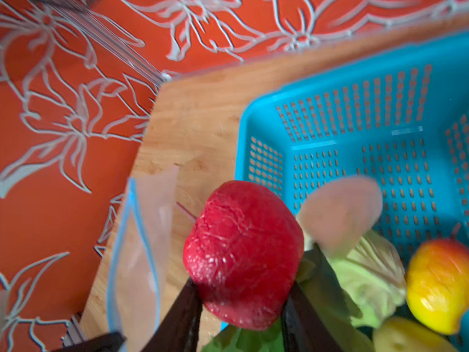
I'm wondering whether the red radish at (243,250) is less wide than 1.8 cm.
Nope
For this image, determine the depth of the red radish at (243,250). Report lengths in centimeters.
Estimated at 7.2 cm.
